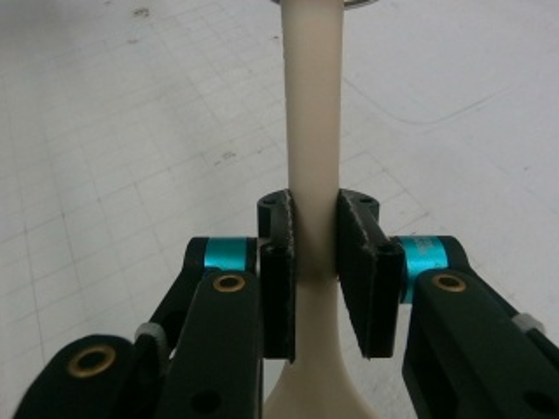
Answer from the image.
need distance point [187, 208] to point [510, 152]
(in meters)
0.204 m
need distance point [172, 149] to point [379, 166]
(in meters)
0.141 m
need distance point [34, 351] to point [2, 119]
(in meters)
0.210 m
